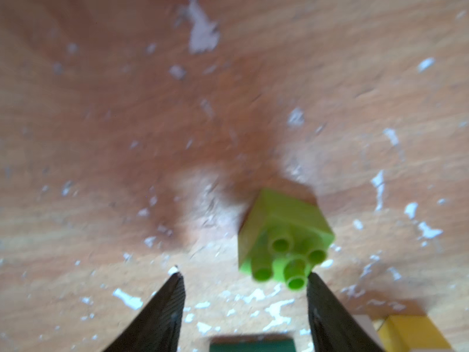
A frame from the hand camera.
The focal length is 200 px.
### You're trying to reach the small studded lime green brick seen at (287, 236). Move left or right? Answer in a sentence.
Relative to the end effector, the small studded lime green brick seen at (287, 236) falls on the right.

